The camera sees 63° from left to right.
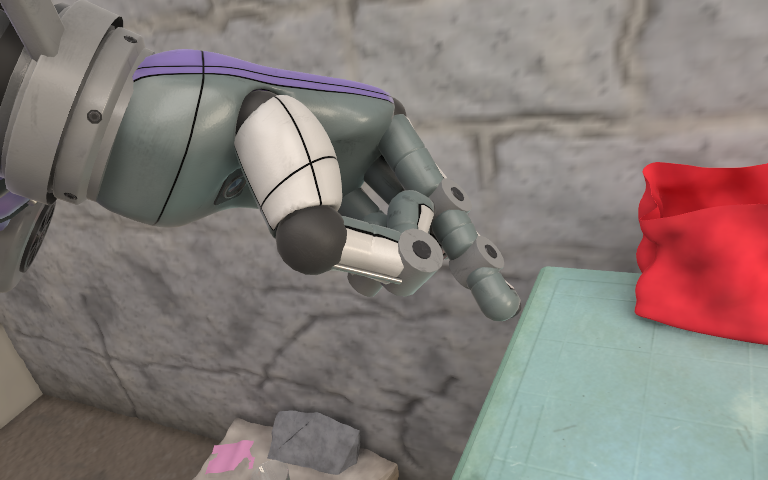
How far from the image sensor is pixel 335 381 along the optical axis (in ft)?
4.612

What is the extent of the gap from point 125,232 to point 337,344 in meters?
0.572

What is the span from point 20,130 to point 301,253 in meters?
0.085

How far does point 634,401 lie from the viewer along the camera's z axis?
67.9 cm

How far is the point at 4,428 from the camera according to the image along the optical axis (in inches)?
78.54

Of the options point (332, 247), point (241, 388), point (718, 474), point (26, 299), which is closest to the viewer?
point (332, 247)

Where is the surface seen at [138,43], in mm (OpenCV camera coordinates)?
(-77, -62, 195)

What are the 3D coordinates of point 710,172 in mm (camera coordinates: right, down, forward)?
(387, -80, 737)

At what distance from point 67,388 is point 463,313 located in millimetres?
1506

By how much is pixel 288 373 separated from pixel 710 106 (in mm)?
1050

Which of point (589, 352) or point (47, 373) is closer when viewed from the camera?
point (589, 352)

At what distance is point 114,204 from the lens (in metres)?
0.203

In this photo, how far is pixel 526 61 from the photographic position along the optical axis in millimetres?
857

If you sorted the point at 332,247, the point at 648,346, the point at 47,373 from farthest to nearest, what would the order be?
the point at 47,373 → the point at 648,346 → the point at 332,247

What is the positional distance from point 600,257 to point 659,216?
220mm

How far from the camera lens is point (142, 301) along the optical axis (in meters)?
1.572

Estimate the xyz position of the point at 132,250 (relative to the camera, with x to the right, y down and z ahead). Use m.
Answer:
(-0.598, 0.025, 1.477)

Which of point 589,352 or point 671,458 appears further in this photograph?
point 589,352

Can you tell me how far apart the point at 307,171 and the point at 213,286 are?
50.71 inches

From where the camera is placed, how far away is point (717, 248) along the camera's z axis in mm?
698

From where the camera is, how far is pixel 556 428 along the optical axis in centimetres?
66.6

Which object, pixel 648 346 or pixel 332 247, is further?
pixel 648 346

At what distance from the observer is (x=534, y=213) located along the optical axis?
0.972 metres
